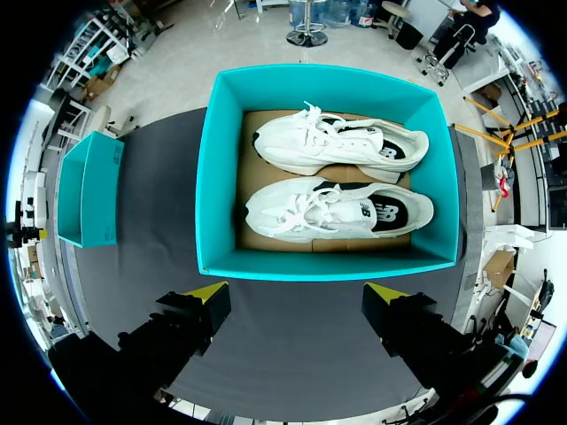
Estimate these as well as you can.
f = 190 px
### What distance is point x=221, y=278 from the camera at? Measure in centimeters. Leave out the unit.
34.4

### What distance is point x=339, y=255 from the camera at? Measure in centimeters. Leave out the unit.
31.6

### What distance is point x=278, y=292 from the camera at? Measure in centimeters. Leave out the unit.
34.4

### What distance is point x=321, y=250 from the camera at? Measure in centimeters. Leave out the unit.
33.7

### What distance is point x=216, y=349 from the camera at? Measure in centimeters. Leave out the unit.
34.6

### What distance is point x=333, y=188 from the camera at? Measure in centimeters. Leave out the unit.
27.0

